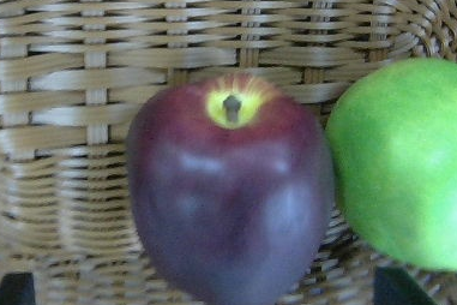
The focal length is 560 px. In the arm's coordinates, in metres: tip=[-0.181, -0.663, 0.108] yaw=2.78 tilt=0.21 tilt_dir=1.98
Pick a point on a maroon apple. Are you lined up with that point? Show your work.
Maroon apple: at (228, 196)
Going straight down, the gripper lands at: (182, 233)
Offset right in the picture ≈ 0.015 m
Offset up in the picture ≈ 0.014 m
Picture right, in the arm's axes = (cos(yaw), sin(yaw)) = (cos(2.78), sin(2.78)) = (-0.935, 0.354)
Picture up, in the arm's axes = (-sin(yaw), cos(yaw)) = (-0.354, -0.935)
Move = offset right * picture right + offset up * picture up = 0.015 * (-0.935, 0.354) + 0.014 * (-0.354, -0.935) = (-0.019, -0.008) m
New position = tip + move = (-0.181, -0.663) + (-0.019, -0.008) = (-0.200, -0.671) m
Distance to move = sqrt((-0.019)^2 + (-0.008)^2) = 0.021 m
Lined up (within 0.02 m)? 0.021 >= 0.02, so no
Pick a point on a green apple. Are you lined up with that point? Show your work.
Green apple: at (440, 159)
Going straight down, the gripper lands at: (182, 233)
Offset right in the picture ≈ 0.092 m
Offset up in the picture ≈ 0.019 m
Picture right, in the arm's axes = (cos(yaw), sin(yaw)) = (cos(2.78), sin(2.78)) = (-0.935, 0.354)
Picture up, in the arm's axes = (-sin(yaw), cos(yaw)) = (-0.354, -0.935)
Move = offset right * picture right + offset up * picture up = 0.092 * (-0.935, 0.354) + 0.019 * (-0.354, -0.935) = (-0.093, 0.015) m
New position = tip + move = (-0.181, -0.663) + (-0.093, 0.015) = (-0.274, -0.648) m
Distance to move = sqrt((-0.093)^2 + 0.015^2) = 0.094 m
Lined up (within 0.02 m)? 0.094 >= 0.02, so no
